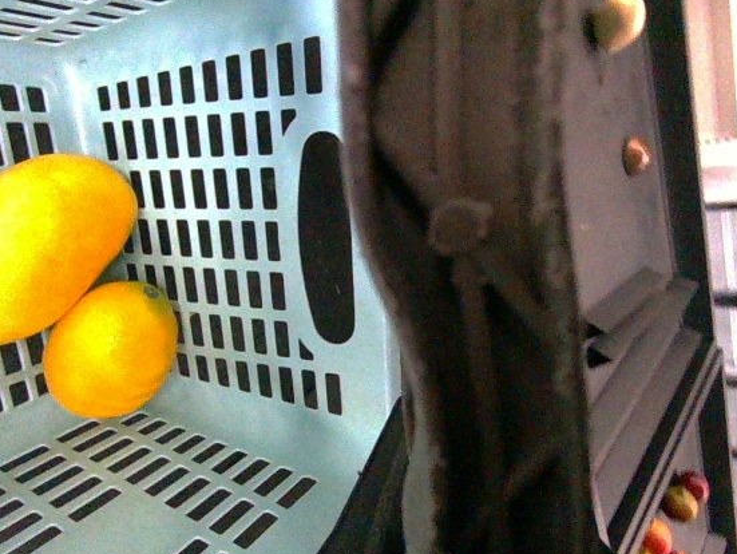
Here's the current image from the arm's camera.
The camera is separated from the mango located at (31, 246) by 253 millimetres.
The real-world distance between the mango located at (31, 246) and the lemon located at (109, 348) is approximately 64 millimetres.
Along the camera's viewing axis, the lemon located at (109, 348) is 285 millimetres out.
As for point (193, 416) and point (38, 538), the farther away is point (193, 416).
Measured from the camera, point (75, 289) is 282 millimetres away.
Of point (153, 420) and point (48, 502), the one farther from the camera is point (153, 420).
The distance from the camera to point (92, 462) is 291 millimetres.
